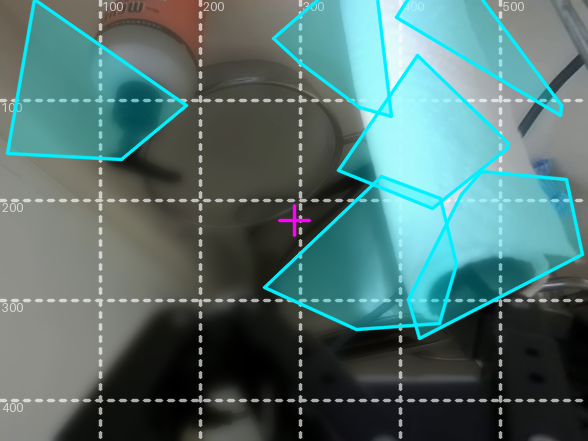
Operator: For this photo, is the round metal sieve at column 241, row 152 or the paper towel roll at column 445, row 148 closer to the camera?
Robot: The paper towel roll
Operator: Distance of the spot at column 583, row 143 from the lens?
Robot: 51.2 centimeters
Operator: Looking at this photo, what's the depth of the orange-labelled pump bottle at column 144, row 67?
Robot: 25.5 centimeters
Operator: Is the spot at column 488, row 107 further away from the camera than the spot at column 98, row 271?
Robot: No
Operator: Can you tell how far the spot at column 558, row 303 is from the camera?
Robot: 56.3 centimeters
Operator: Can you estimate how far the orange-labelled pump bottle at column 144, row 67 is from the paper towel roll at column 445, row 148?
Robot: 18.2 centimeters
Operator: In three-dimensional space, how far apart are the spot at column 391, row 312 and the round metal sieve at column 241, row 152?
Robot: 22.4 centimeters
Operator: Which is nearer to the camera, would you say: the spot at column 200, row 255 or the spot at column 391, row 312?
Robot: The spot at column 391, row 312
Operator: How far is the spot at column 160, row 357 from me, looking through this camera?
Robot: 9.8 centimeters
